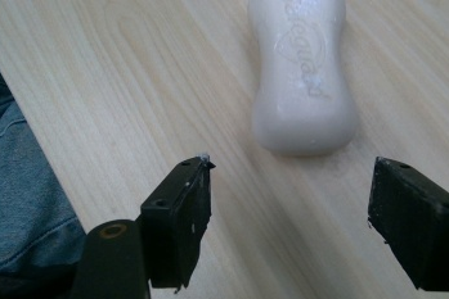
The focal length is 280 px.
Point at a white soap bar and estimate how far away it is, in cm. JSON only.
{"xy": [304, 112], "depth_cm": 12.3}
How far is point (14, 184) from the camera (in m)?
0.233
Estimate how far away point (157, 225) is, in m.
0.067
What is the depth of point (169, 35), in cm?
16.1
